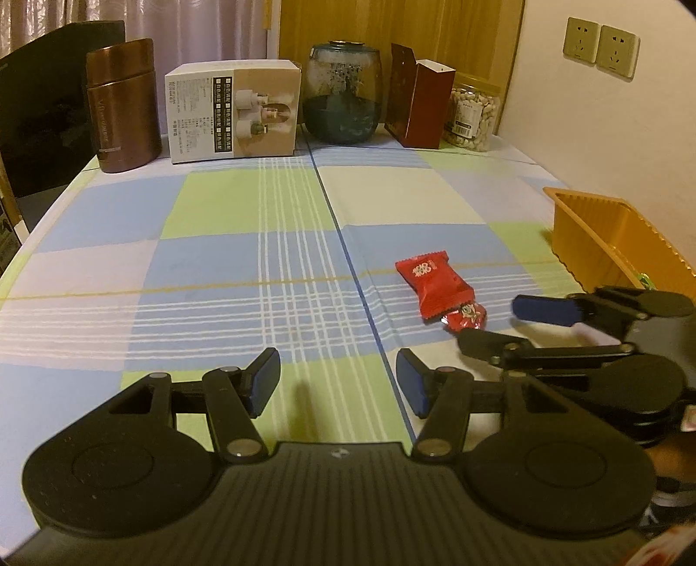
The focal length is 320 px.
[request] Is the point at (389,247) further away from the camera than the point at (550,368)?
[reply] Yes.
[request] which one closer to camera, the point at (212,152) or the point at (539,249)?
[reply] the point at (539,249)
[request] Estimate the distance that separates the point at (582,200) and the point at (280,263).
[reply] Roughly 35 centimeters.
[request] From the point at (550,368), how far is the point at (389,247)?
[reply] ~20 centimeters
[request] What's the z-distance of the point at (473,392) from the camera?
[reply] The point at (473,392) sits about 9 centimeters away.
